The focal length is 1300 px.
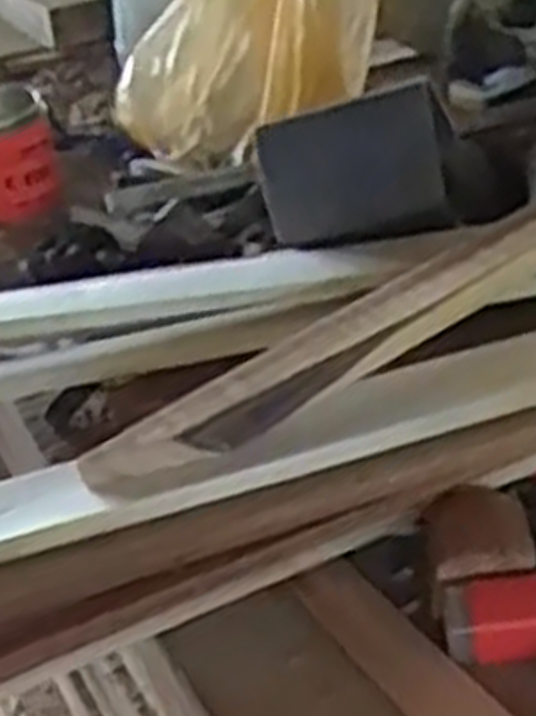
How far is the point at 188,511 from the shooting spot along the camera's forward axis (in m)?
0.597

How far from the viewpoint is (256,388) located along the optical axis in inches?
24.46

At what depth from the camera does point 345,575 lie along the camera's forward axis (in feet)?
2.103

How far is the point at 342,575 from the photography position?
2.104 feet

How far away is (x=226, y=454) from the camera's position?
607 mm

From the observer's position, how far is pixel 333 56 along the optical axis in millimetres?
1015

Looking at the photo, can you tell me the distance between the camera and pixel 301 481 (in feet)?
1.957

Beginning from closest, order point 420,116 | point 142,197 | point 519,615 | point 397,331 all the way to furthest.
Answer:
point 519,615
point 397,331
point 420,116
point 142,197

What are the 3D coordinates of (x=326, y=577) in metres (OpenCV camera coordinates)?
(0.029, 0.108, 0.640)

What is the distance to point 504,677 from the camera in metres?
0.581

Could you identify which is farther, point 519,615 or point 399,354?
point 399,354

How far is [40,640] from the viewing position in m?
0.606

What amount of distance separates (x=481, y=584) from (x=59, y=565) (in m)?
0.191

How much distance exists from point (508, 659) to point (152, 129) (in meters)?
0.658

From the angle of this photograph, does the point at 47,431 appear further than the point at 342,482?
Yes

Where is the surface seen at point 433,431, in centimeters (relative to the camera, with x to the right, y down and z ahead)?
(7.7, 3.4, 60.5)

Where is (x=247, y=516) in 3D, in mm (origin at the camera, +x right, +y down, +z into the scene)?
(-9, 73, 596)

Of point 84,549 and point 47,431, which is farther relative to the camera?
point 47,431

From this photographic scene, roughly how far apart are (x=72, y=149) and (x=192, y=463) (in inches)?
20.91

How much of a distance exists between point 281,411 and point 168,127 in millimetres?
550

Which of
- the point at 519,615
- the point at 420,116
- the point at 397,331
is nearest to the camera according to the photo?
the point at 519,615

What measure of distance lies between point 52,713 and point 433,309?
23.85 inches

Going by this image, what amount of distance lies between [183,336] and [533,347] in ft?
0.712
